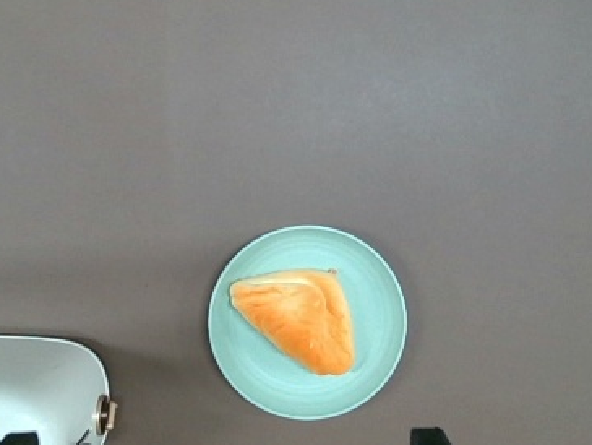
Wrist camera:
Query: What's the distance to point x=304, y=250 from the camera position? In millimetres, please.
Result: 642mm
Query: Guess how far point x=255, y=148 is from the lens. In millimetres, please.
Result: 636mm
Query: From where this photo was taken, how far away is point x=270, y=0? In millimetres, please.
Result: 622mm
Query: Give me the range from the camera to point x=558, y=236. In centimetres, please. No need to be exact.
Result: 65cm
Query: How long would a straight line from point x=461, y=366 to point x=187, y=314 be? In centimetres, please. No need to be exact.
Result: 29cm
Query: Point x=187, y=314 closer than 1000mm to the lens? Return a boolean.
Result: true
